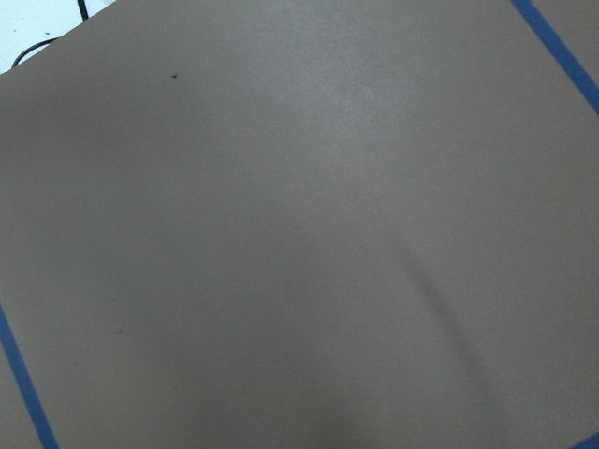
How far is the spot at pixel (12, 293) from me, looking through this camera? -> Relative to the camera, the spot at pixel (12, 293) sits at a depth of 30.0 cm.
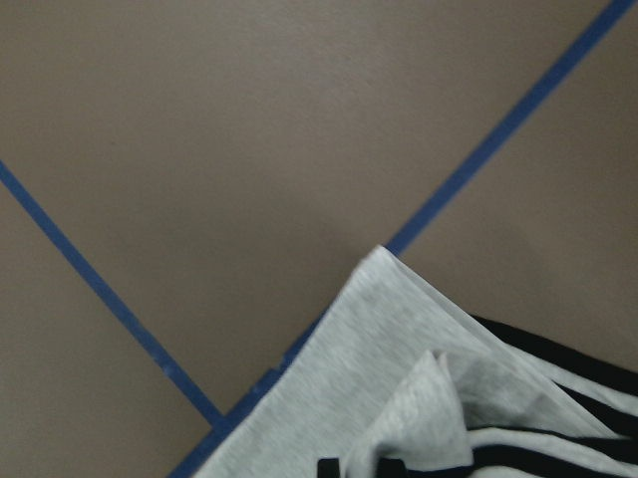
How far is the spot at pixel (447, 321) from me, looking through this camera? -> Relative to the camera, the spot at pixel (447, 321) sits at a depth of 24.0 cm.
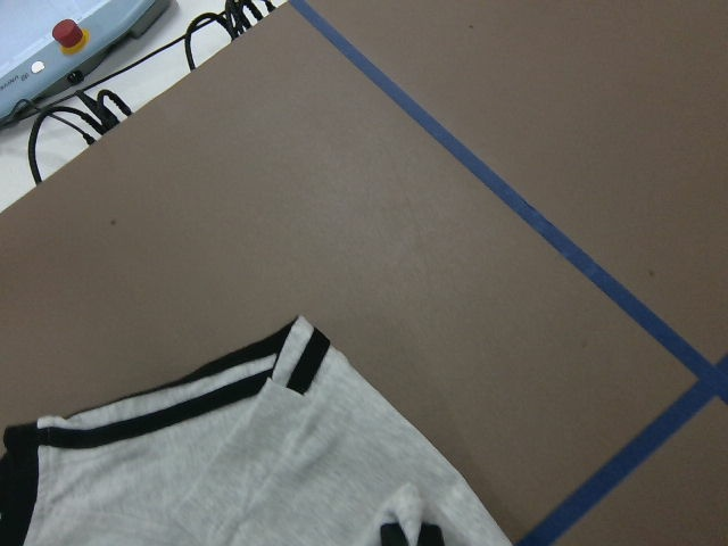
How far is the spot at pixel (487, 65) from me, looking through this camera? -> Relative to the camera, the spot at pixel (487, 65) sits at a depth of 36.8 cm.
